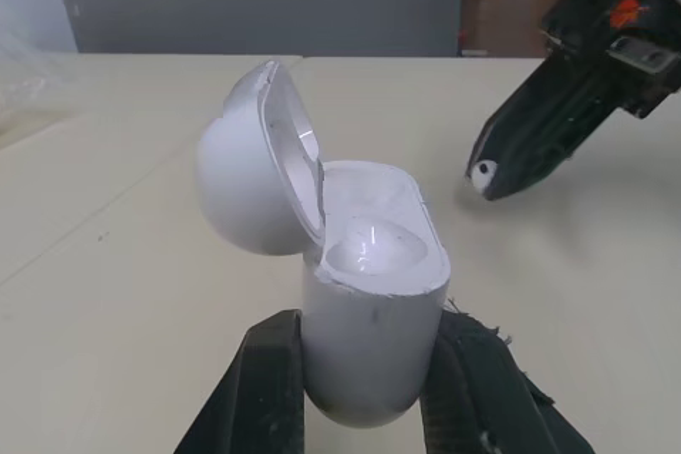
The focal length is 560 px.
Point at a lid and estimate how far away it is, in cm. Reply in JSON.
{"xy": [259, 174], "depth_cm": 7.0}
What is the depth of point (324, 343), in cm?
7.9
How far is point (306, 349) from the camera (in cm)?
8.4
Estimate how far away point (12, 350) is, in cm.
23.2
